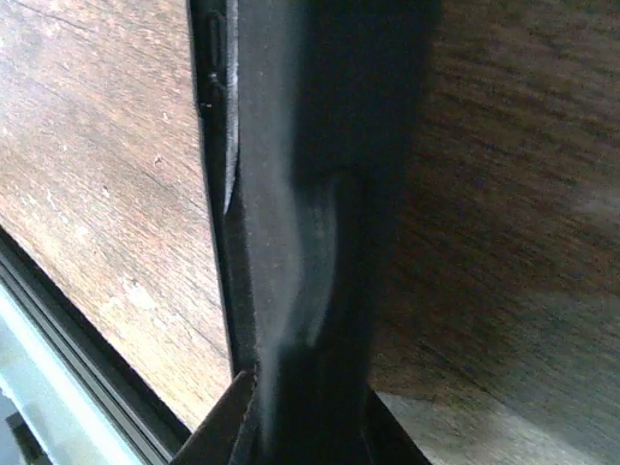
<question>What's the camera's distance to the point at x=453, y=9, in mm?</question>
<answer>70 mm</answer>
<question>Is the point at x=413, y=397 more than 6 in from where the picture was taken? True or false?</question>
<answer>False</answer>
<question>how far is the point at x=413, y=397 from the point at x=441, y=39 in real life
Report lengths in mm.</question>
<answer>77 mm</answer>
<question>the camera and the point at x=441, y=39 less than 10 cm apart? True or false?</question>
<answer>True</answer>
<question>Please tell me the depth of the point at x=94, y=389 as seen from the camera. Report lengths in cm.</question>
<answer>30.8 cm</answer>
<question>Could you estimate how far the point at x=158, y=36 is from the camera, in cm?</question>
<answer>12.2 cm</answer>
